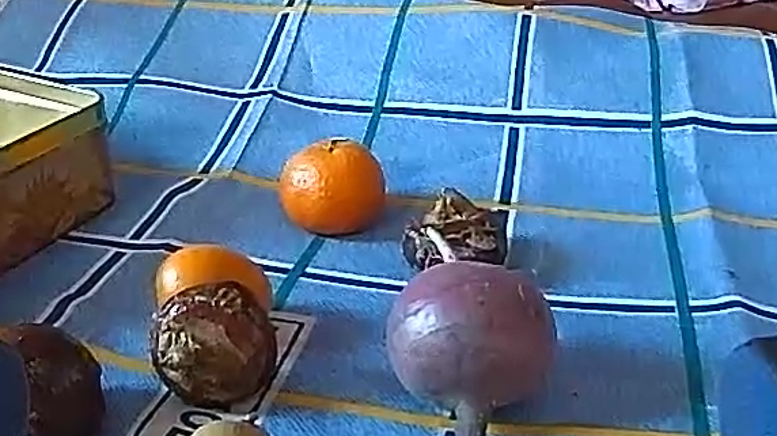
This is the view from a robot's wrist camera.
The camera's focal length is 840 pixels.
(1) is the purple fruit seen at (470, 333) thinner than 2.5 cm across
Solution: No
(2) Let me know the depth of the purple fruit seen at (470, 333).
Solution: That's 9.2 in.
